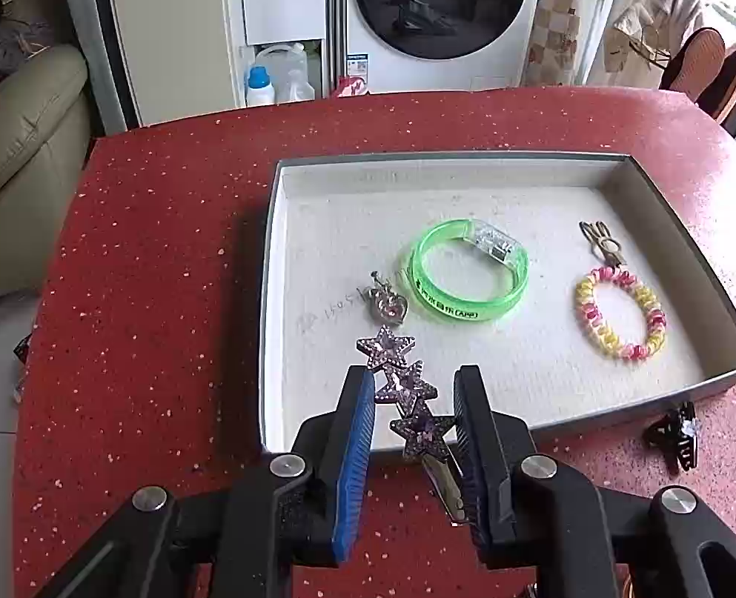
What's the depth to the red speckled table at x=151, y=275, in cm? Tell me briefly.
=> About 29.6 centimetres from the camera.
which of the spot at pixel x=227, y=101 and the rabbit-shaped clip at x=601, y=239 does the camera see from farther away
Answer in a sentence.
=> It would be the spot at pixel x=227, y=101.
how far is the small silver charm at x=386, y=301 from the rabbit-shaped clip at x=601, y=239 in real life
Answer in cm. Answer in a sentence.
=> They're about 17.0 centimetres apart.
Give the depth of the spot at pixel x=366, y=158 relative to the camera. Answer in cm. Tell me briefly.
=> 31.6 centimetres, roughly.
Work out how far the shallow grey tray at x=692, y=245 is from the camera's viewpoint. Answer in cm. Answer in a sentence.
=> Its depth is about 26.6 centimetres.
